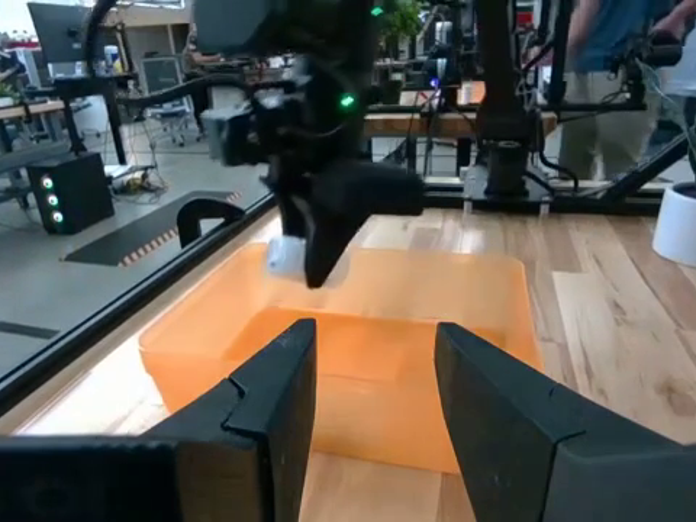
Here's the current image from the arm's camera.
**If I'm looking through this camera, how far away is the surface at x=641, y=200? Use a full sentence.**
Looking through the camera, the surface at x=641, y=200 is about 0.668 m away.

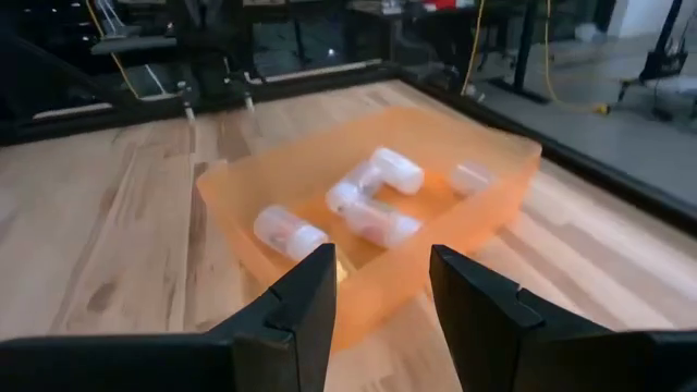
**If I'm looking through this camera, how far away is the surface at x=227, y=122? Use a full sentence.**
Looking through the camera, the surface at x=227, y=122 is about 0.603 m away.

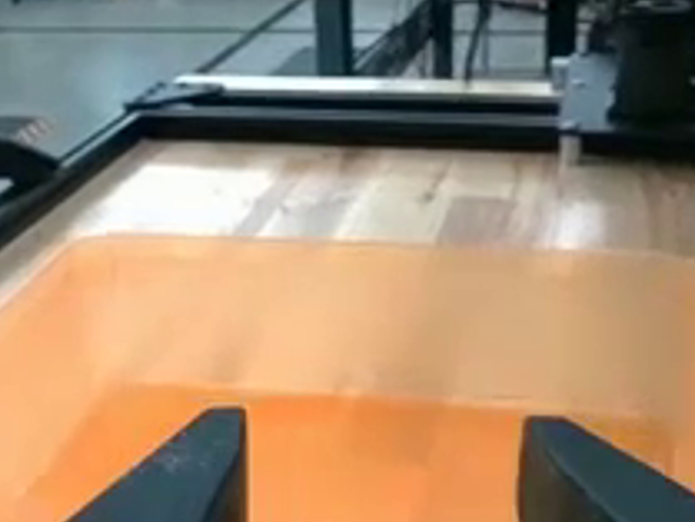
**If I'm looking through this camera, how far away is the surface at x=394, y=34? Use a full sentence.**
Looking through the camera, the surface at x=394, y=34 is about 1.954 m away.

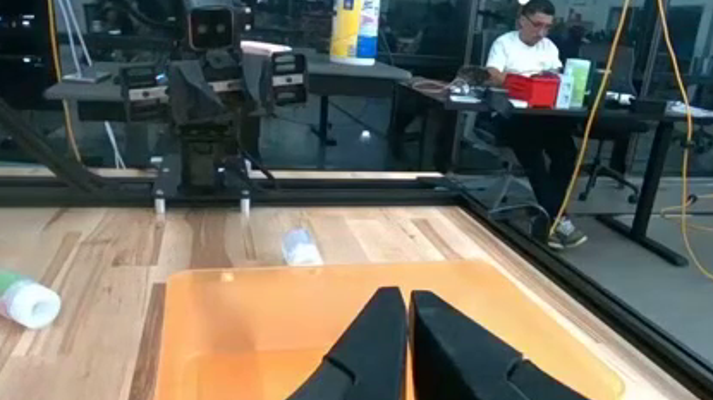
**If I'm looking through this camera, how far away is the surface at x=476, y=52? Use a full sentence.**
Looking through the camera, the surface at x=476, y=52 is about 3.926 m away.

